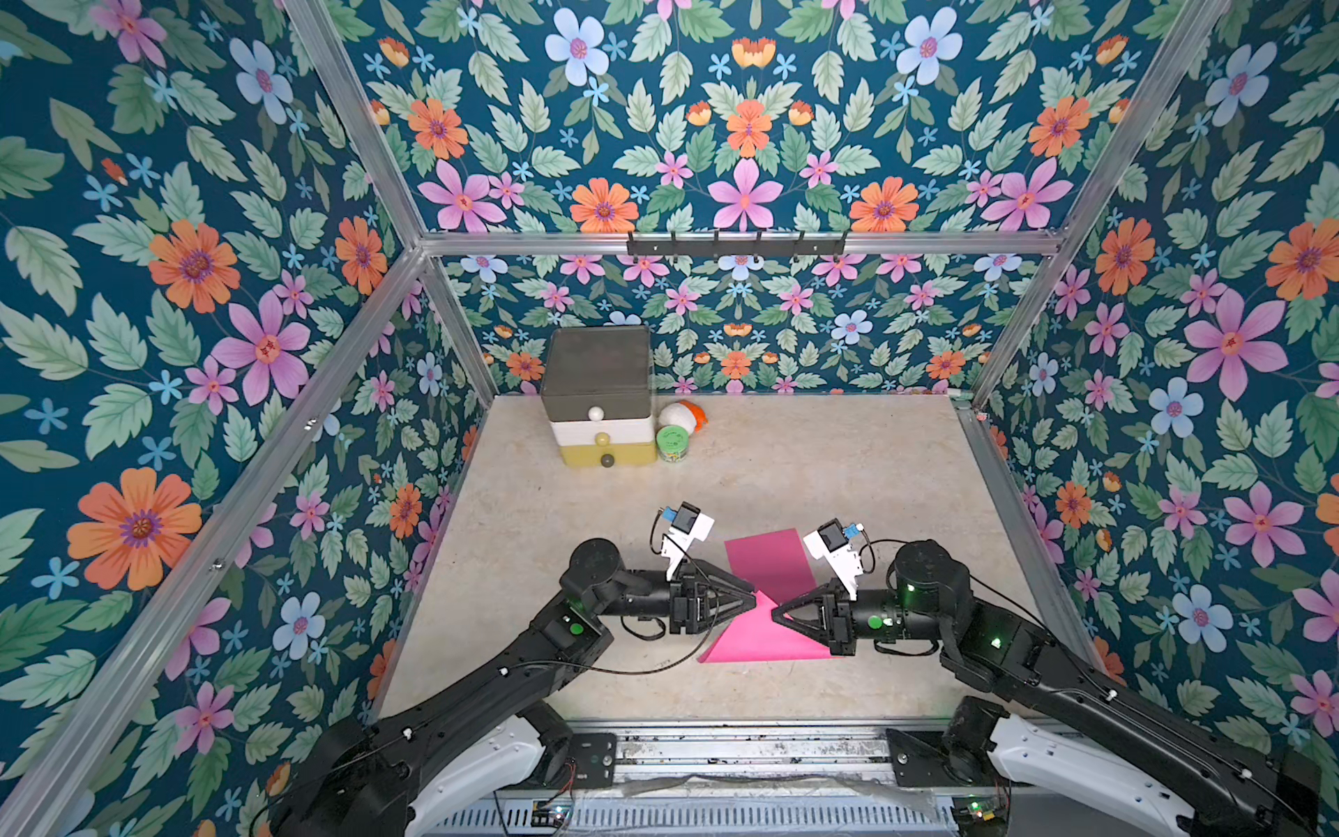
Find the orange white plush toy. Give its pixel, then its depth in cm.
(678, 412), 111.3 cm
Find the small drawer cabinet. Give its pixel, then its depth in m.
(597, 398), 0.945 m
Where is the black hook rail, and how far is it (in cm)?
(717, 248), 94.8 cm
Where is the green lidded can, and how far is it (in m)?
(673, 442), 1.070 m
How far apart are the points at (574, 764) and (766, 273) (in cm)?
90.3
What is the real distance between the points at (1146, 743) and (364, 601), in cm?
103.0
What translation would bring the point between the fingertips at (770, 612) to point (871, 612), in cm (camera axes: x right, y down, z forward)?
10.9, -1.9, -5.8
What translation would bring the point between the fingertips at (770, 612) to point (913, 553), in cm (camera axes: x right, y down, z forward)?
14.2, -9.5, -9.7
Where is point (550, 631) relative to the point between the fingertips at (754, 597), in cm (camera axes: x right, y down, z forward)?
-23.8, 2.4, -4.9
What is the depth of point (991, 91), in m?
0.775
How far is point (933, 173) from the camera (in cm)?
86.3
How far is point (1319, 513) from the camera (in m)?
0.577
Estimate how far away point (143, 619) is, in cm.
49.5
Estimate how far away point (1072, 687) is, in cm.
48.4
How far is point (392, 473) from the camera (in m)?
0.916
